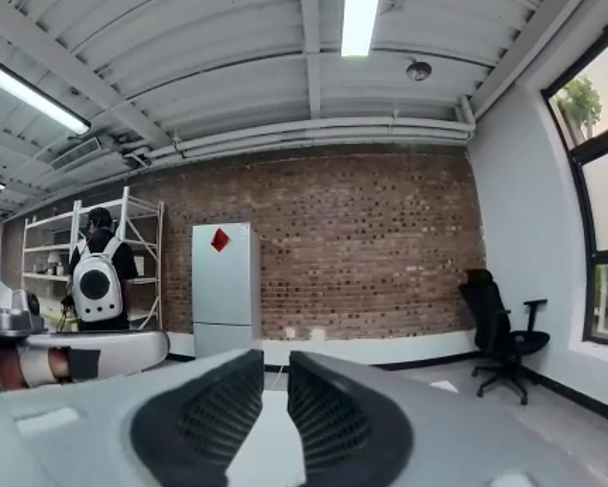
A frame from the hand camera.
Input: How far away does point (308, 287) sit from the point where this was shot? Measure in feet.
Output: 7 ft.
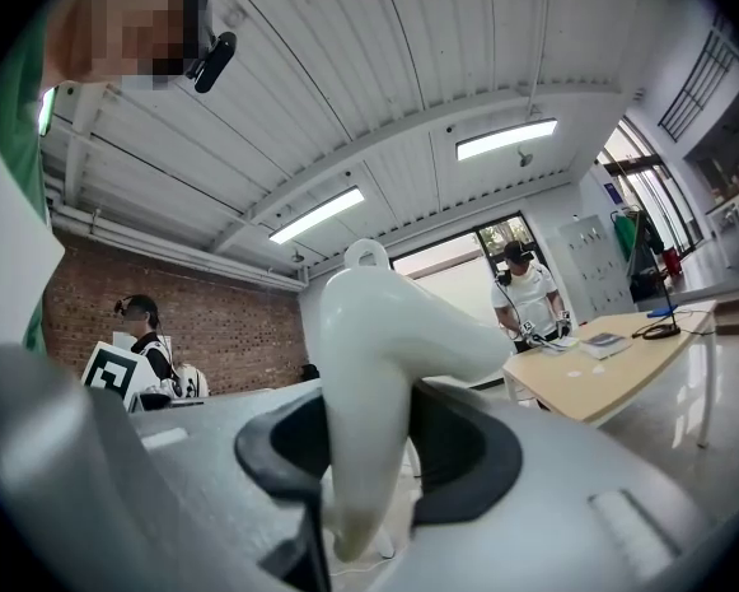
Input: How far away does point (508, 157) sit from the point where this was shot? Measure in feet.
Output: 6 ft.
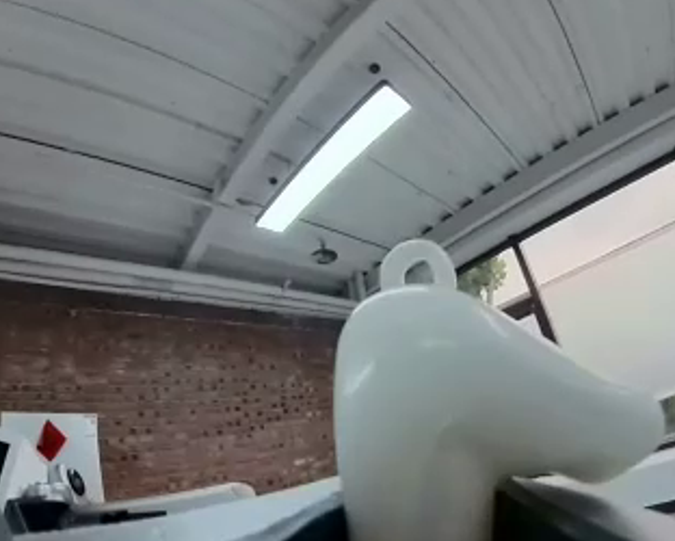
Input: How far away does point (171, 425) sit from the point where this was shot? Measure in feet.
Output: 7 ft.
